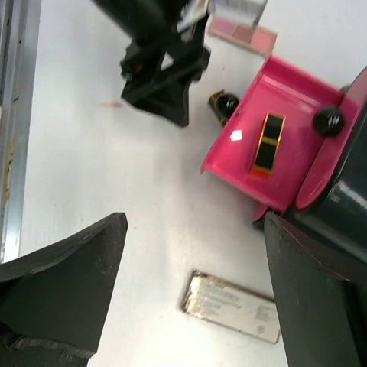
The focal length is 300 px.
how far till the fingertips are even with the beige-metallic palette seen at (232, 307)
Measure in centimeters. The beige-metallic palette seen at (232, 307): 3.8 centimeters.
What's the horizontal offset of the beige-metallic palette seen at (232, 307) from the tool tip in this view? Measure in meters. My estimate is 0.037 meters to the right.
